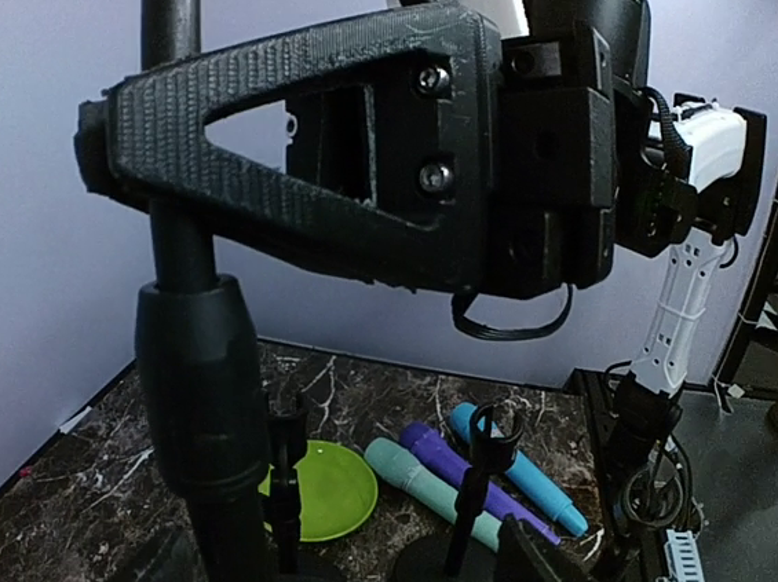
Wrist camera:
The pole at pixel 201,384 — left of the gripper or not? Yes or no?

yes

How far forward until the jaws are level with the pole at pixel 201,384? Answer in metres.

0.007

